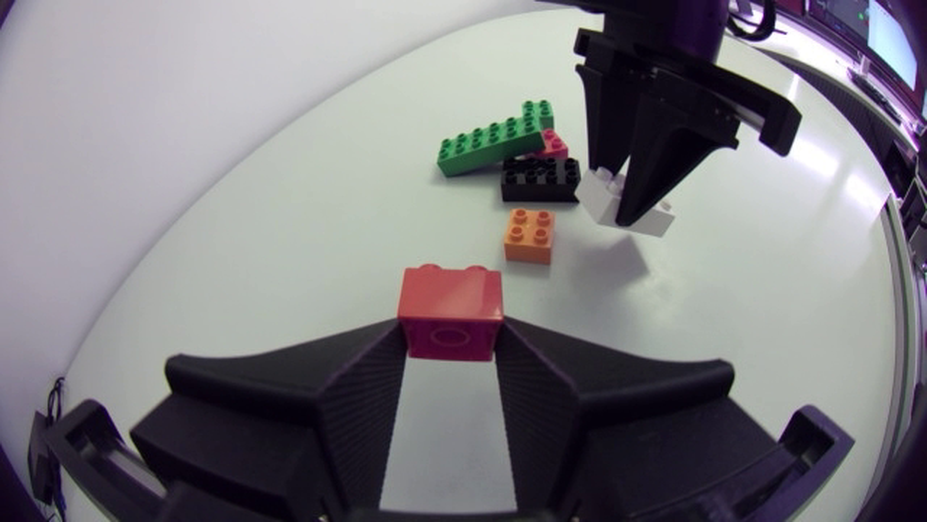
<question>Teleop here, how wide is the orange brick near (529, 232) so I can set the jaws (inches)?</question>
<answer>A grasp on the orange brick near (529, 232) requires a jaw opening of about 1.2 inches.</answer>
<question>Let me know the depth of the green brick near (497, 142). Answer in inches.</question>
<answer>The distance between the lens and the green brick near (497, 142) is 10.3 inches.</answer>
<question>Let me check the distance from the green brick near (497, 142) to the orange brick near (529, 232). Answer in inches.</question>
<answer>The direct distance between the green brick near (497, 142) and the orange brick near (529, 232) works out to 3.5 inches.</answer>
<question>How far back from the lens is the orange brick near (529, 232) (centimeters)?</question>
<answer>Seen from the camera, the orange brick near (529, 232) lies at a depth of 21.3 centimeters.</answer>
